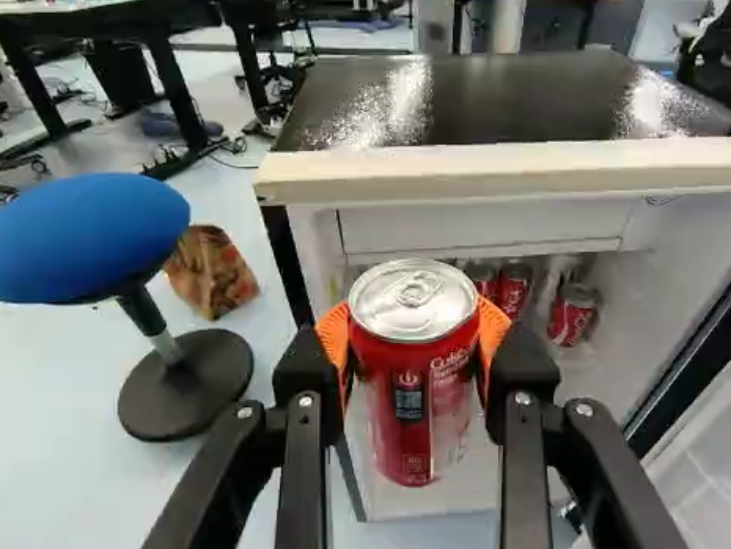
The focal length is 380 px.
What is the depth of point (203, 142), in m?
2.05
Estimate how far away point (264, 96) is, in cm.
236.4
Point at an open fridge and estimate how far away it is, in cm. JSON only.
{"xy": [522, 103], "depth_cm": 39.8}
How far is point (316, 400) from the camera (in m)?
0.12
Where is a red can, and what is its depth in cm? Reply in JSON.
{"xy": [407, 403], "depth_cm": 16.3}
